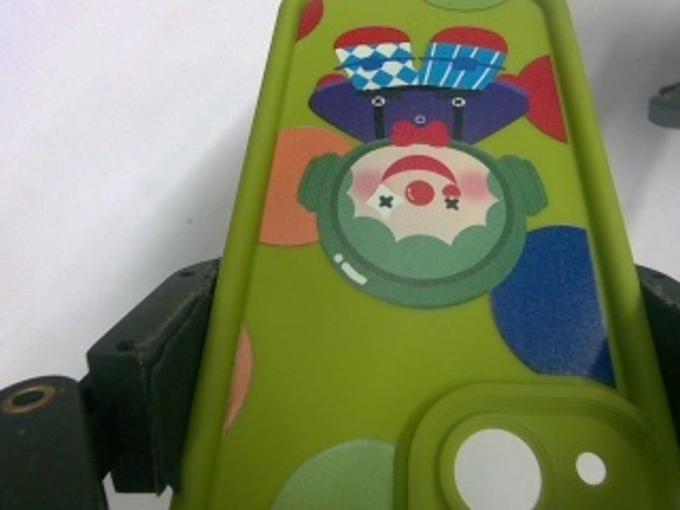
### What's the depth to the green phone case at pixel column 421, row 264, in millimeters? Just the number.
76

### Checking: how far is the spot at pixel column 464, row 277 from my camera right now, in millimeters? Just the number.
75

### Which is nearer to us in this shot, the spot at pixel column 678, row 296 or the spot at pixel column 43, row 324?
spot at pixel column 678, row 296

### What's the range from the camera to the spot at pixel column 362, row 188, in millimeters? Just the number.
85

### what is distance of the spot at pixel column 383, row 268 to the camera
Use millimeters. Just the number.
77

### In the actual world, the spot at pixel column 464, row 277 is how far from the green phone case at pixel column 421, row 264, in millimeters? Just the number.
7

